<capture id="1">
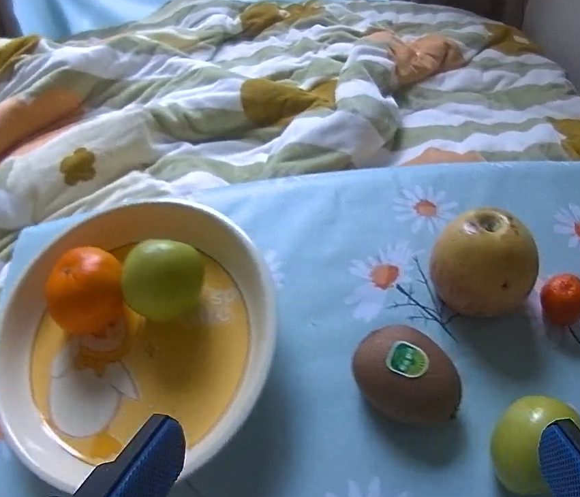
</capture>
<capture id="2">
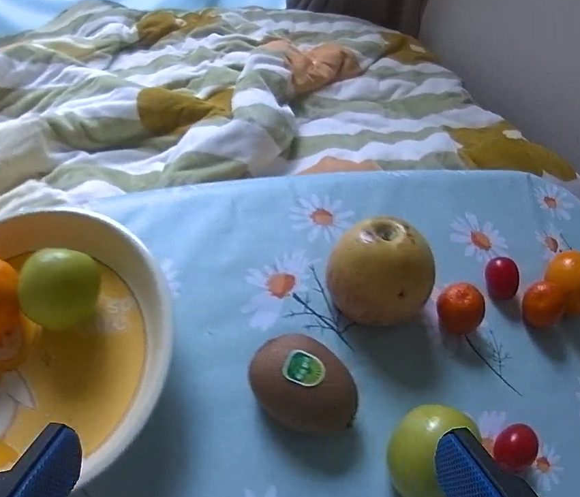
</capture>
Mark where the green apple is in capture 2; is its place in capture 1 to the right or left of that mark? Right.
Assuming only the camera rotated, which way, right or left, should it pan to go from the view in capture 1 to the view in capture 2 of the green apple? Right.
